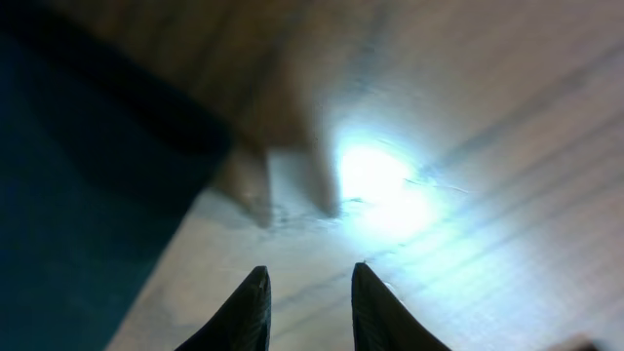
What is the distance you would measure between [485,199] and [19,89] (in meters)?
0.144

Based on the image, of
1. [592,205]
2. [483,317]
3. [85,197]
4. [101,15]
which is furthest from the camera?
[483,317]

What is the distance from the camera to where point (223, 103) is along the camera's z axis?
8.7cm

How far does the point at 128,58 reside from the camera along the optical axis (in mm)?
78

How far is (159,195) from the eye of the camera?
9.9cm

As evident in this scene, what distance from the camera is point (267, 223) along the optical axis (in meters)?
0.109

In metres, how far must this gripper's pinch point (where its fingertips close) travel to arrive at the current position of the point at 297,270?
0.028

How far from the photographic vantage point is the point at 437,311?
5.70 inches

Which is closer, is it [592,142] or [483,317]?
[592,142]

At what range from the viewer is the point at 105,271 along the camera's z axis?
113mm

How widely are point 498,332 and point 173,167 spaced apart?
0.567 ft

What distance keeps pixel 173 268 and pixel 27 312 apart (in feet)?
0.198

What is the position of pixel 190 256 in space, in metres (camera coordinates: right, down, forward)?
(-0.043, 0.030, 0.113)

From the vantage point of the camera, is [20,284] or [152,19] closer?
[152,19]

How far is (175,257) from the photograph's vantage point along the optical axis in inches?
4.45

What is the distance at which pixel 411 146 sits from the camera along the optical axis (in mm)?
99

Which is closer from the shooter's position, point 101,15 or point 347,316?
point 101,15

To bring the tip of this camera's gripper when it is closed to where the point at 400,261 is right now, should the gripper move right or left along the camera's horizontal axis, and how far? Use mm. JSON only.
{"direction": "right", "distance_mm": 36}

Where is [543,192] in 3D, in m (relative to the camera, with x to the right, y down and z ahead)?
(0.085, 0.007, 0.114)

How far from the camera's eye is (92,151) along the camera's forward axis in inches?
3.54

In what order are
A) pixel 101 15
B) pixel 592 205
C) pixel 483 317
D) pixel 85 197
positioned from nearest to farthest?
pixel 101 15 < pixel 85 197 < pixel 592 205 < pixel 483 317

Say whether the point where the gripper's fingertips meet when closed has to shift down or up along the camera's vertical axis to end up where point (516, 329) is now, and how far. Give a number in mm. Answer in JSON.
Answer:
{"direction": "down", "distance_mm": 44}

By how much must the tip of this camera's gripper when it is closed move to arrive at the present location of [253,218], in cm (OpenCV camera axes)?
(-1.9, -2.0, 1.3)

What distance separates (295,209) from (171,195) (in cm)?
4.0

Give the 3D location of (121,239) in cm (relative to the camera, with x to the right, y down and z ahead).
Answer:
(-6.4, 2.2, 10.7)

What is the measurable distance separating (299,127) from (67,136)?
0.065 m

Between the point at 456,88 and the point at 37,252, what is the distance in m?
0.144
